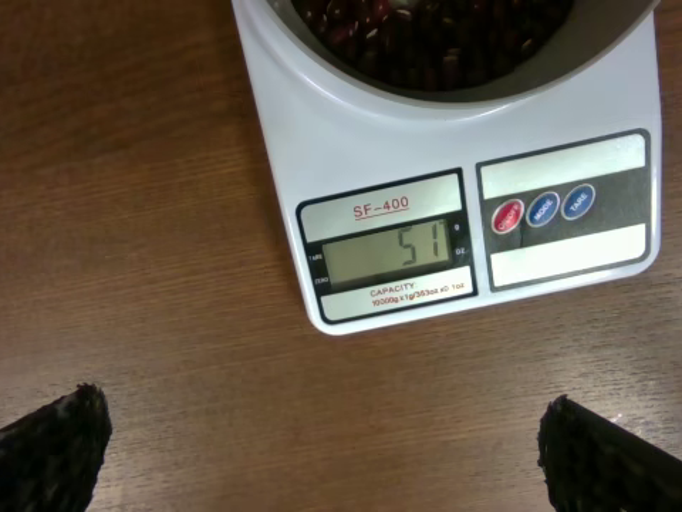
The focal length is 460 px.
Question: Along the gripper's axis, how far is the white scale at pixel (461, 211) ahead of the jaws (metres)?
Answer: Looks like 0.107m.

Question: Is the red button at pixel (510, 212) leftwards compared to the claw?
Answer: no

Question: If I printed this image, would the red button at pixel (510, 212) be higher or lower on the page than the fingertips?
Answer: The red button at pixel (510, 212) is higher in the image.

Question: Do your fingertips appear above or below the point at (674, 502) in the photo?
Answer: The fingertips appear above the point at (674, 502) in the photo.

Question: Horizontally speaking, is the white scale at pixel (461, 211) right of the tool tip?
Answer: yes

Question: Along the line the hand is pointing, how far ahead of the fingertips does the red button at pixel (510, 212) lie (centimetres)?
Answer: 10.7cm or so.

